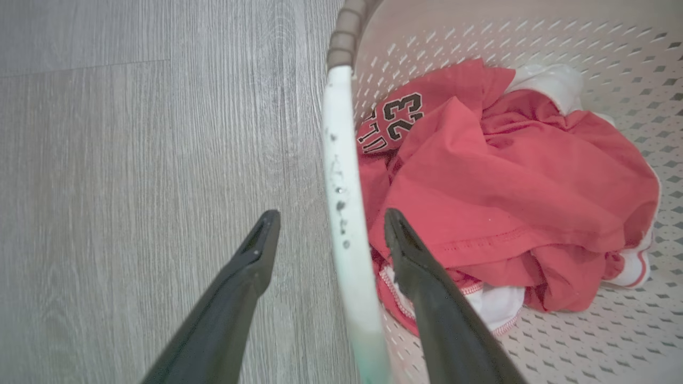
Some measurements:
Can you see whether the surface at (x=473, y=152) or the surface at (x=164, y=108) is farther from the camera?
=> The surface at (x=164, y=108)
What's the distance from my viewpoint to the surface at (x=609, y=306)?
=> 18.2 centimetres
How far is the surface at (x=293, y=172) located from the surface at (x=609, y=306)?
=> 27.4 centimetres
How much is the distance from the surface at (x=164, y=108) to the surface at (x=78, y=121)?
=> 8.2 centimetres
